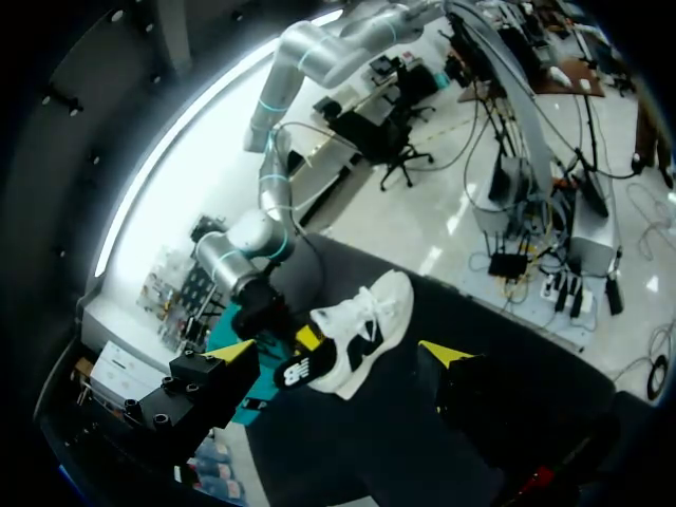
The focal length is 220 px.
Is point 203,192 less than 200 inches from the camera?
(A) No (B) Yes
B
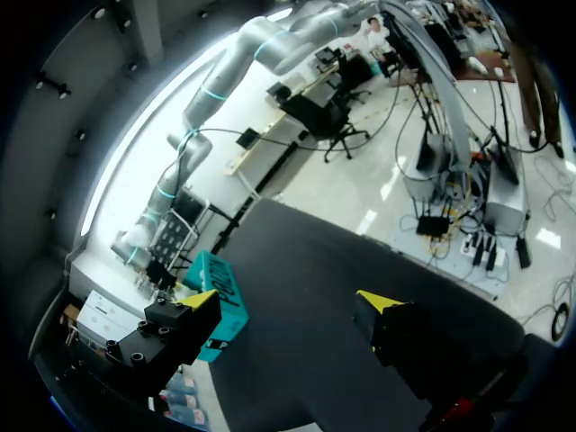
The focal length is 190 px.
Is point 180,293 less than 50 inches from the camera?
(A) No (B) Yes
B
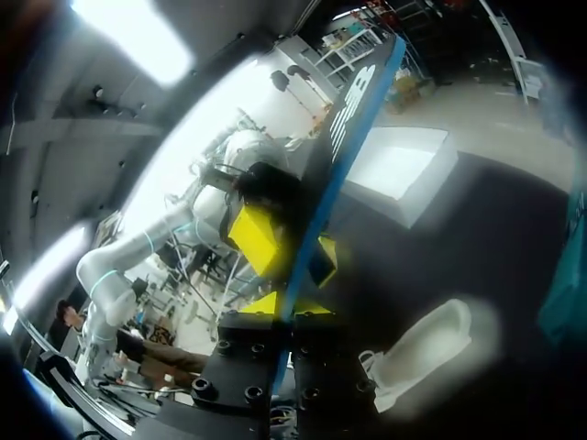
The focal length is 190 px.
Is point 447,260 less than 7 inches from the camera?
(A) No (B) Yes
A
